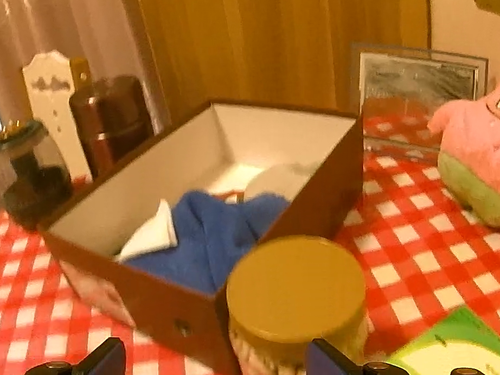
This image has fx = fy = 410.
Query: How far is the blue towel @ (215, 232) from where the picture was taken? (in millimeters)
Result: about 412 millimeters
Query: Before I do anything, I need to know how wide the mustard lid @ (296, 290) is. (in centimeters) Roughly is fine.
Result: about 9 centimeters
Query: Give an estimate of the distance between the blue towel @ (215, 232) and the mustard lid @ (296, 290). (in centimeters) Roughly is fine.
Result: about 17 centimeters
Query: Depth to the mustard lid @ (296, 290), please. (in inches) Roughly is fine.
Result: about 10 inches
